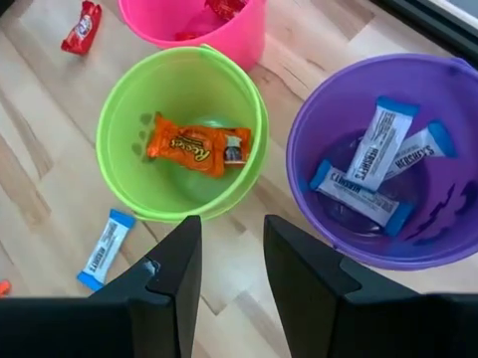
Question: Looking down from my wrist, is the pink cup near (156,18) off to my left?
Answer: Yep

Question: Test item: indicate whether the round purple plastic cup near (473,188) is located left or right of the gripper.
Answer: Looks like right.

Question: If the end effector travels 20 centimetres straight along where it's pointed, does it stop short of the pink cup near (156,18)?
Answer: Yep

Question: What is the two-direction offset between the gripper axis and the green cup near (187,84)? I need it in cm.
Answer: To center the green cup near (187,84) on the tool axis, the gripper moves 3.3 centimetres left and 2.9 centimetres up.

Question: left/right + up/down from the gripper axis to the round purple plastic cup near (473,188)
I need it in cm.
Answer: Move the gripper 18.7 centimetres right and 3.7 centimetres down.

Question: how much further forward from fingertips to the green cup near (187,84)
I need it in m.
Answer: About 0.240 metres, forward only.

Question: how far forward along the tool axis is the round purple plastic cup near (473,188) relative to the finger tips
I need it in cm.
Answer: About 12.7 centimetres, forward only.

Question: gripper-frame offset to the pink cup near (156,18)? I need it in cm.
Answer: The fingertips will meet the pink cup near (156,18) after a gripper-frame move of 7.0 centimetres left, 9.6 centimetres up and 30.7 centimetres forward.

